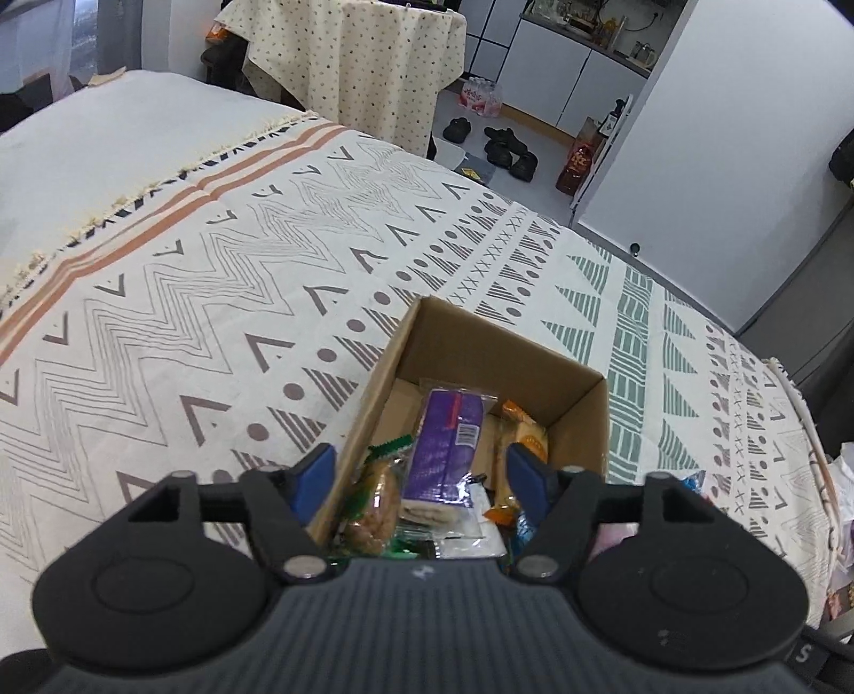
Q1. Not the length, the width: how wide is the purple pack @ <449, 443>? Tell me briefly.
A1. The true width of the purple pack @ <449, 443> is 4.0 cm.

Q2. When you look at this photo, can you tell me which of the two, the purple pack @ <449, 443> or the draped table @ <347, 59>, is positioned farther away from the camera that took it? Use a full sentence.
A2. From the camera's viewpoint, the farther of the purple pack @ <449, 443> and the draped table @ <347, 59> is the draped table.

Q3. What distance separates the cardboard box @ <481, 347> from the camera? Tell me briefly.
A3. The depth of the cardboard box @ <481, 347> is 28.7 cm.

